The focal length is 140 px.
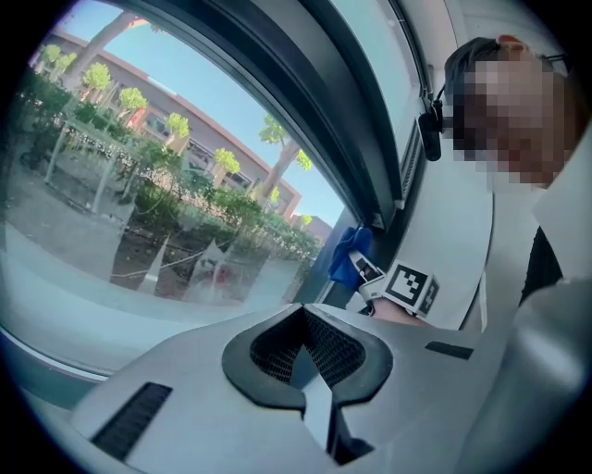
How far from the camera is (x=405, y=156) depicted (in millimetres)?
362

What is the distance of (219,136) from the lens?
14.9 cm

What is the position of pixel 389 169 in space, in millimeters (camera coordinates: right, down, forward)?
(182, -133, 239)

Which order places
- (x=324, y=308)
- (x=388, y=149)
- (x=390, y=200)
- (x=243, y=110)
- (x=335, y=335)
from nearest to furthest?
1. (x=335, y=335)
2. (x=324, y=308)
3. (x=243, y=110)
4. (x=388, y=149)
5. (x=390, y=200)

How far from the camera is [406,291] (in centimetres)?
16.8

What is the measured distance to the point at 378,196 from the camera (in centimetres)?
24.1

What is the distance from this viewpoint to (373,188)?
0.715ft

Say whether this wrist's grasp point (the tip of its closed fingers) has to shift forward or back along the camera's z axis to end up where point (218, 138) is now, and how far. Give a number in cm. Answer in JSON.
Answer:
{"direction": "forward", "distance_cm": 4.0}

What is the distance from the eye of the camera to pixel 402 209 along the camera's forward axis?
1.184 ft

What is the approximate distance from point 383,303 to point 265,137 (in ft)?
1.034

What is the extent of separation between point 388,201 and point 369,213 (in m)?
0.072

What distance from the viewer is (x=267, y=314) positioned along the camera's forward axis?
0.087 meters

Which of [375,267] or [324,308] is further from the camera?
[375,267]

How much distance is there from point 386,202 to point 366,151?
6.10 inches

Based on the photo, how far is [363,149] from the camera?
0.165m

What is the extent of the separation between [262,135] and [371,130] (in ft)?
0.529

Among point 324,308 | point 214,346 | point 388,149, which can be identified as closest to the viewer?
point 214,346

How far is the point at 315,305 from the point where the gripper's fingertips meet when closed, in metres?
0.011

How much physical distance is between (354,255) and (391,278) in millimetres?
109

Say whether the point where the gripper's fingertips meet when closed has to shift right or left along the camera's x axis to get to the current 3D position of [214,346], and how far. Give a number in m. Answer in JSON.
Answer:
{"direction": "left", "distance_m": 0.047}

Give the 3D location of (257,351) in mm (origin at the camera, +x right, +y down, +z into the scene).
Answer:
(-21, 59, 58)

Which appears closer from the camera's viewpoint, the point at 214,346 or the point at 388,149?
the point at 214,346

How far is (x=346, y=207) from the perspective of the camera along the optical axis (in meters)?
0.343

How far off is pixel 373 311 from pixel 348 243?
152 mm

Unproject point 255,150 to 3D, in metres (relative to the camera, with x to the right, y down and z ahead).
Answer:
(-0.065, -0.125, 0.182)

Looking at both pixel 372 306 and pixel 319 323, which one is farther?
pixel 372 306

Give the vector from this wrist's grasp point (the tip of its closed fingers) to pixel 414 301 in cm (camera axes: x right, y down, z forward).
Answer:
(15.5, 4.0, 4.5)
